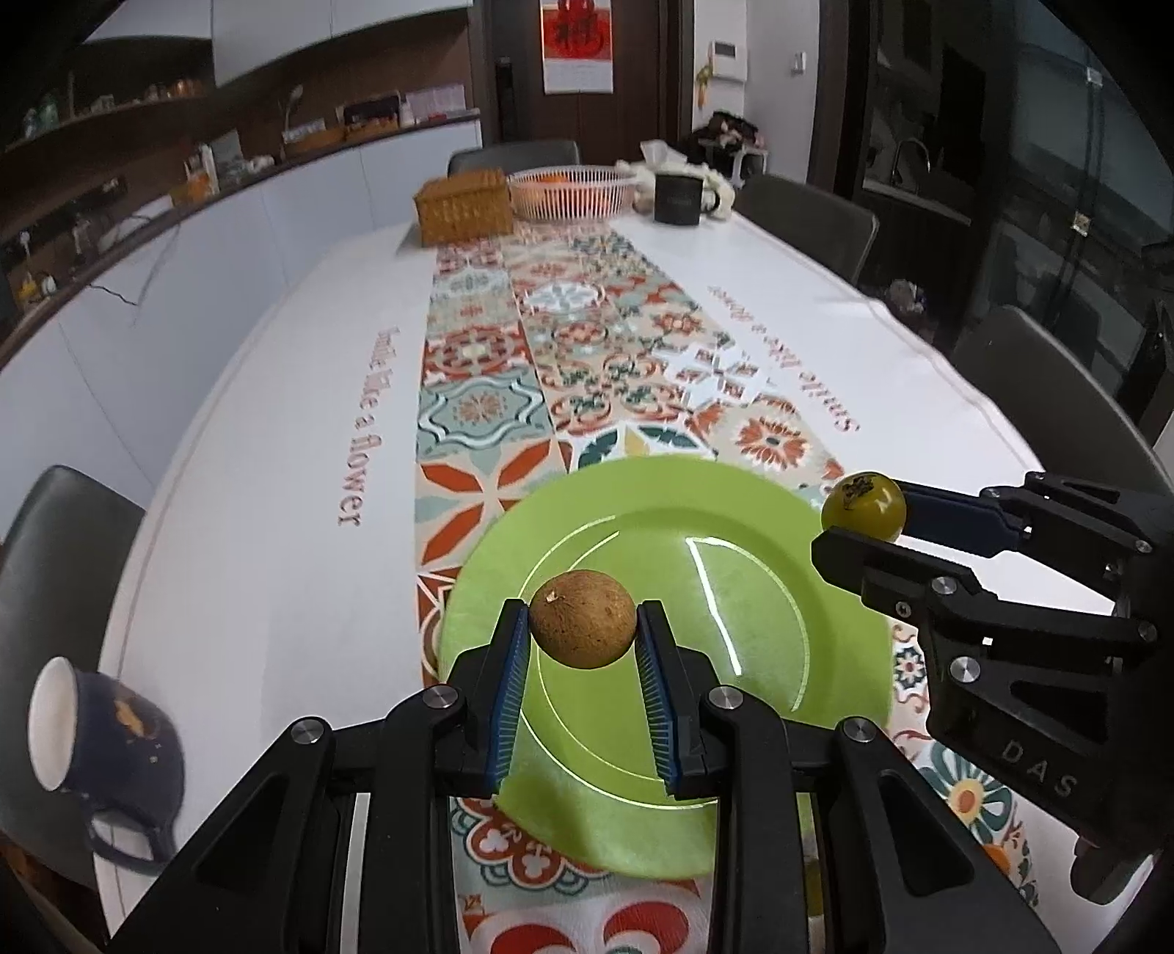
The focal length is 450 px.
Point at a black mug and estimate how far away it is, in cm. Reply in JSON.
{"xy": [679, 197], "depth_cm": 63.5}
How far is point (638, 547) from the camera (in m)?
0.239
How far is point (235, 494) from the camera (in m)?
0.284
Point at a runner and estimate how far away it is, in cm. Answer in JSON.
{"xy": [500, 382], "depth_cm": 35.5}
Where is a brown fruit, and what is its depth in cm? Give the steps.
Position in the image: (582, 618)
Endpoints: (531, 624), (634, 615)
Size in the image = √((634 - 531)² + (624 - 615)²) = 103 px
Actual size ≈ 2.5 cm
Depth = focal length · actual size / size in the image = 450 · 2.5 / 103 = 10.9 cm
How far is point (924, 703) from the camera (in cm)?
17.2
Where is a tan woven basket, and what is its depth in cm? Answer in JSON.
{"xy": [463, 206], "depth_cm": 59.7}
